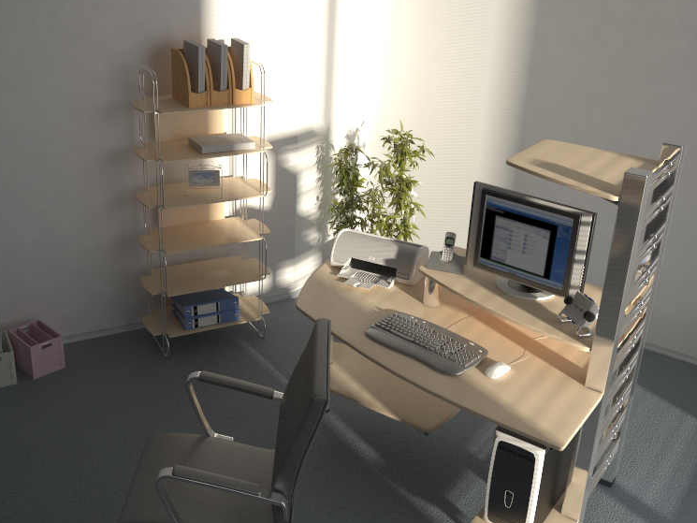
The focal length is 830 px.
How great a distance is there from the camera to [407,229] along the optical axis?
5101 mm

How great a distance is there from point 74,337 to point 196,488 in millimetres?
2165

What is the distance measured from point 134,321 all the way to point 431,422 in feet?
6.62

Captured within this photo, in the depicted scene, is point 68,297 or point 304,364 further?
point 68,297

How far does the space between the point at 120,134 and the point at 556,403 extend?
2637 mm

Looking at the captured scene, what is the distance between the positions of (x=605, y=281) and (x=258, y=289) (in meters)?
2.64

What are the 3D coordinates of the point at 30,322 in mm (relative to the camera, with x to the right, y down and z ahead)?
(-1751, 336, 4491)

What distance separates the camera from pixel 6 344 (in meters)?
4.36

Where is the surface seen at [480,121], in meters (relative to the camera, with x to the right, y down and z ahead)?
(0.80, -0.86, 5.09)

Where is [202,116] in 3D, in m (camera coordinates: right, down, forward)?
(-0.80, -0.79, 4.46)

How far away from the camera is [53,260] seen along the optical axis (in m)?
4.42

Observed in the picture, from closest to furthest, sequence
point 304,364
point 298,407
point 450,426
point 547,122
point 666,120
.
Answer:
point 298,407 → point 304,364 → point 450,426 → point 666,120 → point 547,122

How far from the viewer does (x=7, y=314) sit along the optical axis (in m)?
4.41

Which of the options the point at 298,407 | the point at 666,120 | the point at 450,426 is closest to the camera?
the point at 298,407

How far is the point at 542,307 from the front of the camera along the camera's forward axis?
3.37m

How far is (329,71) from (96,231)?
1.68 metres

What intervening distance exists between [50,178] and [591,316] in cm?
277

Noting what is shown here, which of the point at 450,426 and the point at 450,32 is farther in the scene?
the point at 450,32

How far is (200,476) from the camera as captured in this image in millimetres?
2474

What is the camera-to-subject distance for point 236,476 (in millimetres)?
2880

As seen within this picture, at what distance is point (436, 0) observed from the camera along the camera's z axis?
16.4 ft

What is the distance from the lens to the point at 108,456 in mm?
3741

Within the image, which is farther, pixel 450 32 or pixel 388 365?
pixel 450 32
